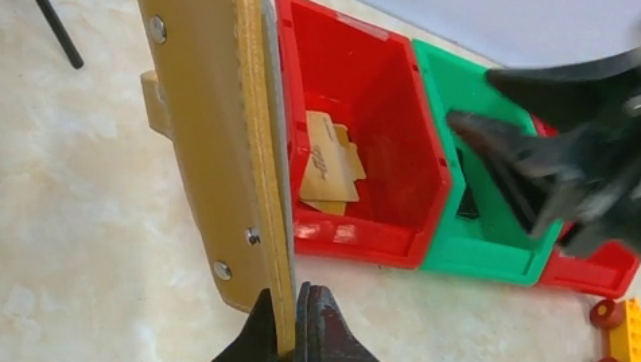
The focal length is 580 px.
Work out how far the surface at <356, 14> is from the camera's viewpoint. ~60.5 cm
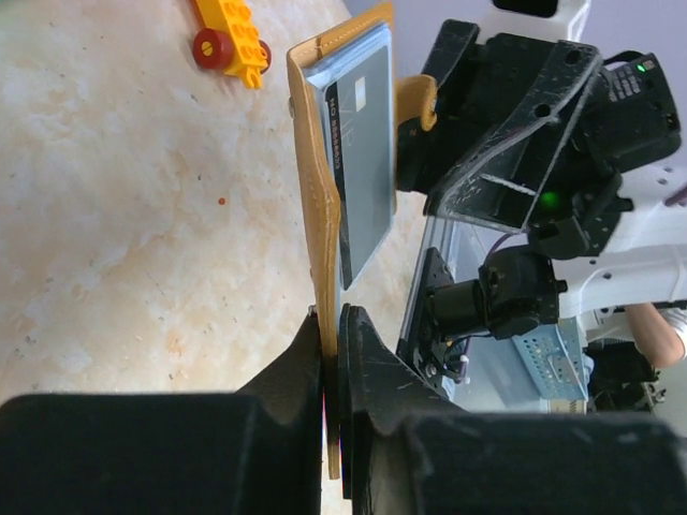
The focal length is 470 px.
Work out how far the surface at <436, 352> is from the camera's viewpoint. ~53.1 cm
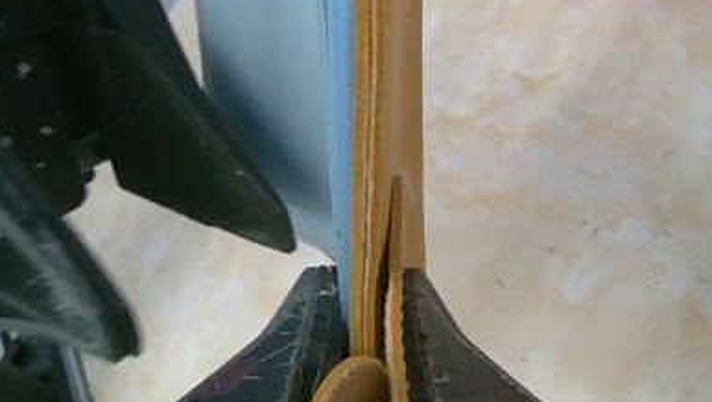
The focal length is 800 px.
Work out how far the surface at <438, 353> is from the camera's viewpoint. ~10.0 cm
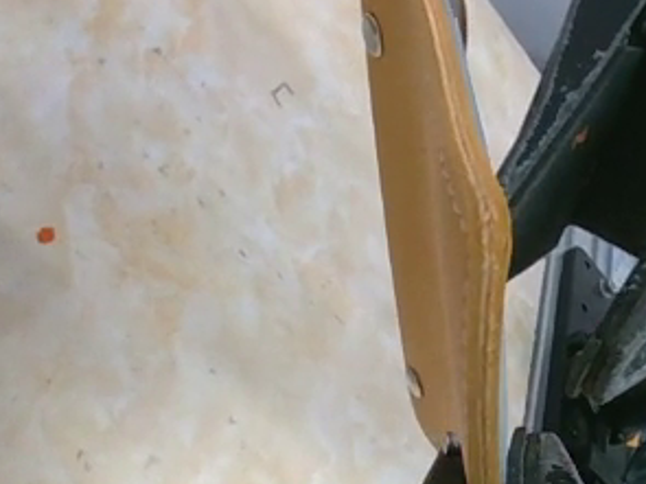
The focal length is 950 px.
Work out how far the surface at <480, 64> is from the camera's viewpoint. ~61.0 cm
